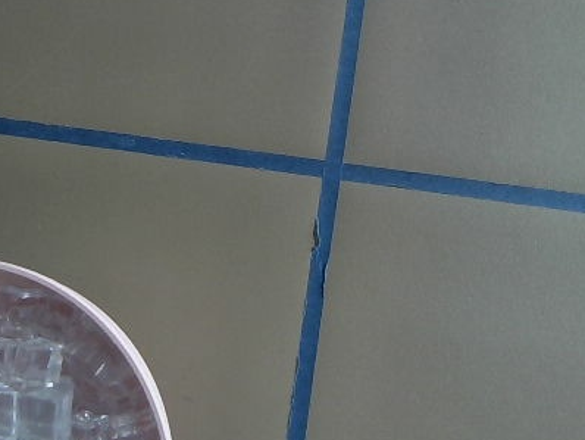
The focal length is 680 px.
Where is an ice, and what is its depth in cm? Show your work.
Position in the image: (44, 409)
Edges: (17, 411), (70, 413)
Apparent size = √((70 - 17)² + (413 - 411)²) = 53 px
Actual size ≈ 2.6 cm
Distance = focal length × actual size / apparent size = 680 × 2.6 / 53 = 33.4 cm
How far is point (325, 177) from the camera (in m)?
0.390
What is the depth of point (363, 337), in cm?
38.0
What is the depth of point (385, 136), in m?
0.389
